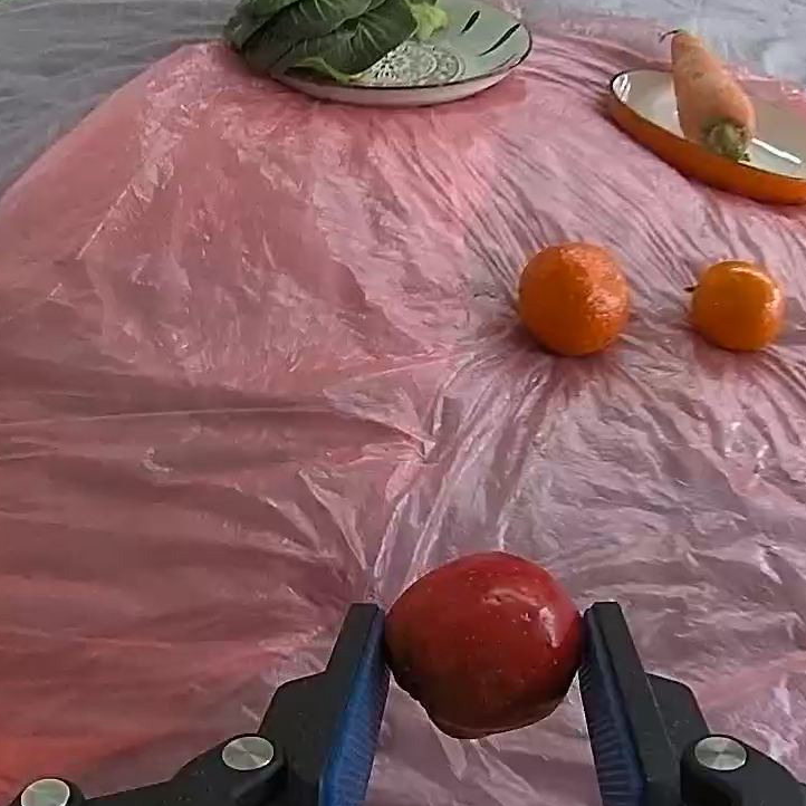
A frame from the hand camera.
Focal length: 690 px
If pixel size alone were used to judge real size, would that method overestimate or underestimate the carrot relative to the red apple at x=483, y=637?

underestimate

Turn the photo upside down with a half-turn. Is the carrot then to the left or right of the red apple?

left

If objects were handed over in order from the top of the image to the bottom, which of the carrot or the red apple would be handed over last?

the red apple

Scanning this photo from top to bottom, which of the red apple or the carrot do you reach last?

the red apple

If this photo were turned upside down, would the carrot show up to the left or right of the red apple?

left

